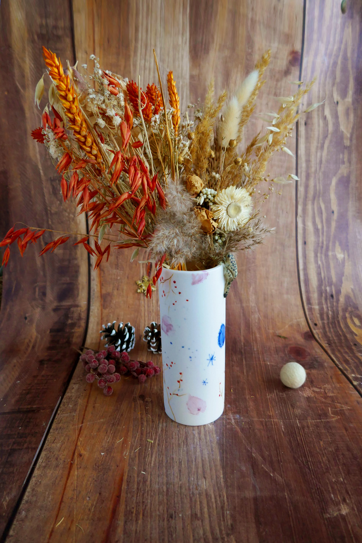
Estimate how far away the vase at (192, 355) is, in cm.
44.0
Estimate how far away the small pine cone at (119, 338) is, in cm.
59.0
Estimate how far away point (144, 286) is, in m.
0.668
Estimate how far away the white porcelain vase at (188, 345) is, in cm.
44.0
